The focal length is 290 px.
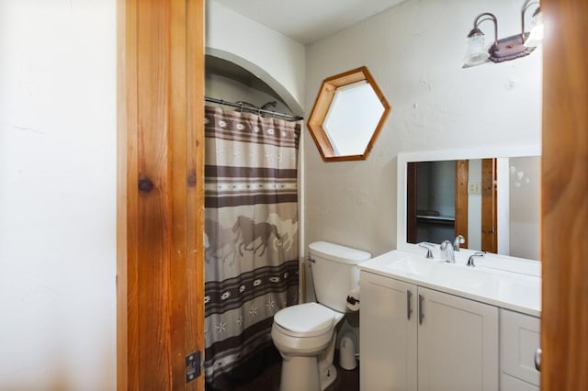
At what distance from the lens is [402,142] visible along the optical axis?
180 cm

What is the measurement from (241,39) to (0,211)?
1803 mm

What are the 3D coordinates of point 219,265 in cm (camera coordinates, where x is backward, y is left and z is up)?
(-187, 49, -46)

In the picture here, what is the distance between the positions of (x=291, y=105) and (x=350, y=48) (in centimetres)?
61

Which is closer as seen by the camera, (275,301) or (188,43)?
(188,43)

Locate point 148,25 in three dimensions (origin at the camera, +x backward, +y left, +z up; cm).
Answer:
(-55, 28, 33)

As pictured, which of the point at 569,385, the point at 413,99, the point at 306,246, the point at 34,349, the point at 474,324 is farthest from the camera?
the point at 306,246

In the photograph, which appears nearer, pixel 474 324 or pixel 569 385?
pixel 569 385

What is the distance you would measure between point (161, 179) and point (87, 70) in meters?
0.29

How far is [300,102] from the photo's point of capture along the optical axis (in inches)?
91.6

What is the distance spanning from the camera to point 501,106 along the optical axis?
144 centimetres

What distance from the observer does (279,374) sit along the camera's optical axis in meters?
2.04

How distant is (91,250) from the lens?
1.98 feet

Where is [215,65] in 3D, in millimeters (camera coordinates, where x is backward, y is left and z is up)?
(-2488, 685, 1134)

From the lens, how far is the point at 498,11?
1434mm

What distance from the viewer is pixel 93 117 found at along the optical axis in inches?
23.7

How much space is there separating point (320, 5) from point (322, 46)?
0.43 meters

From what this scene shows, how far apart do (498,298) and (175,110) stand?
132 centimetres

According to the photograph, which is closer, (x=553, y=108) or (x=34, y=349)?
(x=553, y=108)

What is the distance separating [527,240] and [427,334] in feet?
2.23

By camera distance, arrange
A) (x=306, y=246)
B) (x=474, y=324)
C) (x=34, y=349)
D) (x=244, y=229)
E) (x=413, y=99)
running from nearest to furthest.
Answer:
(x=34, y=349), (x=474, y=324), (x=413, y=99), (x=244, y=229), (x=306, y=246)

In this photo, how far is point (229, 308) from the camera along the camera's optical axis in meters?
1.93

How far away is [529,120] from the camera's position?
136cm
